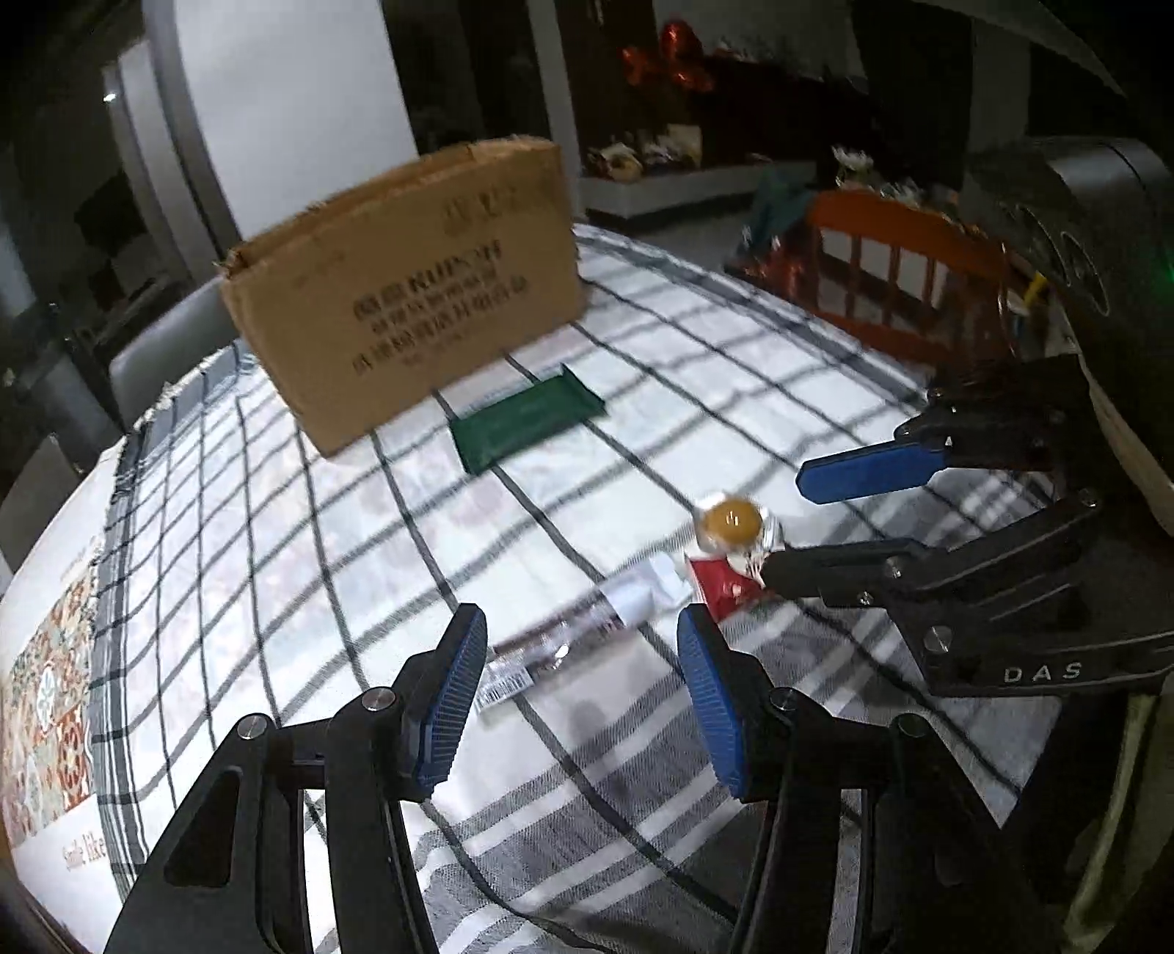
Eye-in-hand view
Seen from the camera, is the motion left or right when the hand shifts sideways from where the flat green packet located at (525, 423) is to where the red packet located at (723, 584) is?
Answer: Right.
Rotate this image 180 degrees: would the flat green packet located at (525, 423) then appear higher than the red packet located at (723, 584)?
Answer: No.
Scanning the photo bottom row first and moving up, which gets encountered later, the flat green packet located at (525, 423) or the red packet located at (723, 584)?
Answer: The flat green packet.
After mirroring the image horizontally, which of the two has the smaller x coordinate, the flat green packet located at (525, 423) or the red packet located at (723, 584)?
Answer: The red packet.
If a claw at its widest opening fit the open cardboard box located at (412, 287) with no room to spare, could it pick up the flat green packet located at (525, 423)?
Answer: Yes.
